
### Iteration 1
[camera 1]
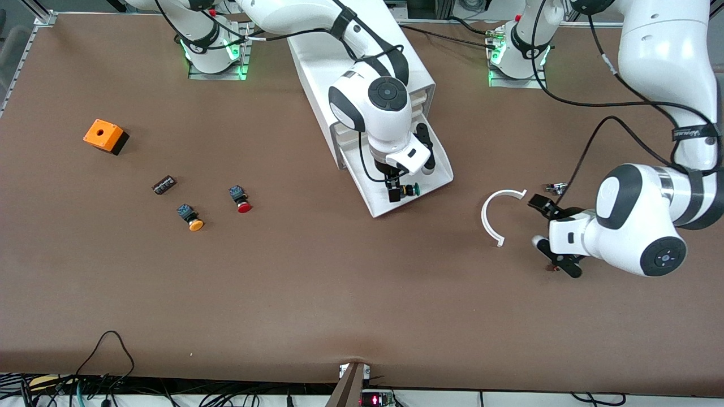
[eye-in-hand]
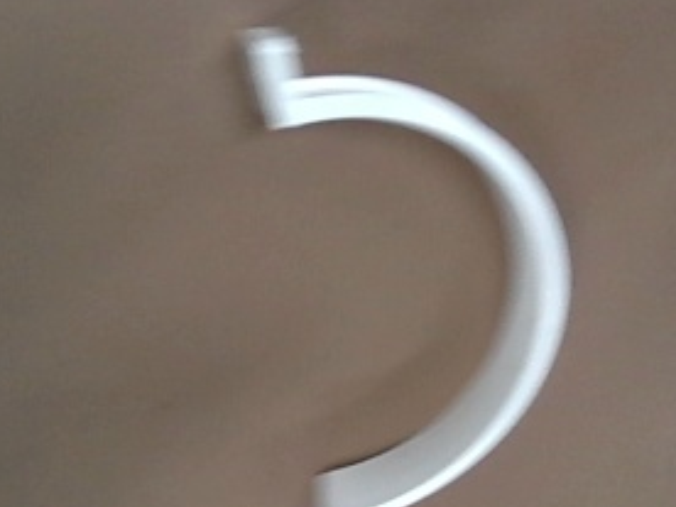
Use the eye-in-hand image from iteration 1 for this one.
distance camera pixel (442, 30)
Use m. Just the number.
0.302

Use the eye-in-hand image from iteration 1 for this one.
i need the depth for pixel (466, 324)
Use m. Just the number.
0.346


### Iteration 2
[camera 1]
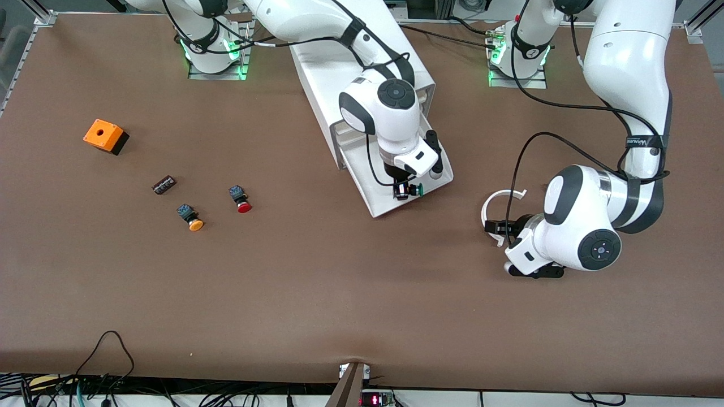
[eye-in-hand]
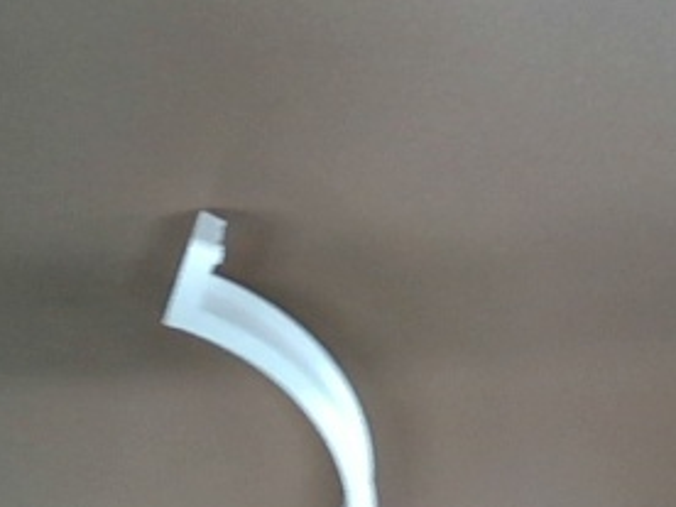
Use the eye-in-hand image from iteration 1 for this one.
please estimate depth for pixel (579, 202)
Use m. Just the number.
0.339

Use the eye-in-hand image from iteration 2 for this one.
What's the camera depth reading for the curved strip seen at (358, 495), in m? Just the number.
0.281

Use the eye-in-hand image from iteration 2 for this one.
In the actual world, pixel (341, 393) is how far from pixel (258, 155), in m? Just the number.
0.074

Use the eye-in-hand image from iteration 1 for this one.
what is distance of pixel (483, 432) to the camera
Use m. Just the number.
0.342

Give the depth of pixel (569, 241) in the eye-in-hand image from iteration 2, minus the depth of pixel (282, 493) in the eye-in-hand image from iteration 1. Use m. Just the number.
-0.085

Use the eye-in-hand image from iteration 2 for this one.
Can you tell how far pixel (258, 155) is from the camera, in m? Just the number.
0.257

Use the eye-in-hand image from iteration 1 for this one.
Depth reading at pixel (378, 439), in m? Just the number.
0.356

